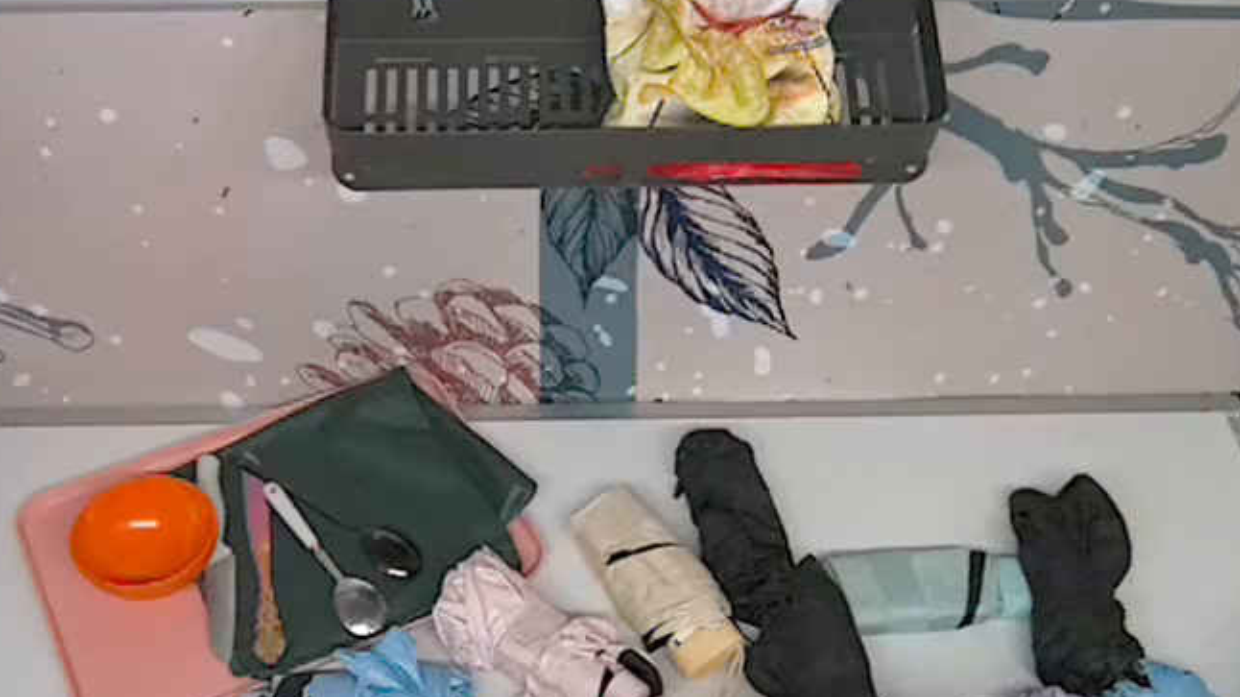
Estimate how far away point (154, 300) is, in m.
1.199
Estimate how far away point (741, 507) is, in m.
1.108
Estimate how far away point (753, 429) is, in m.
1.223
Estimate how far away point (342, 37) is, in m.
0.933
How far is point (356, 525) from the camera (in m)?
1.141
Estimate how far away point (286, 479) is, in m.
1.168
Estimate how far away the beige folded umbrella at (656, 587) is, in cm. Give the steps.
Real span ~ 18.3 cm
Edge pixels: (585, 498), (728, 676)
Span in pixels = sqrt((728 - 585)**2 + (676 - 498)**2) = 228 px
Focal length ~ 1400 px
Depth = focal length * real span / span in pixels = 1400 * 18.3 / 228 = 112.4 cm
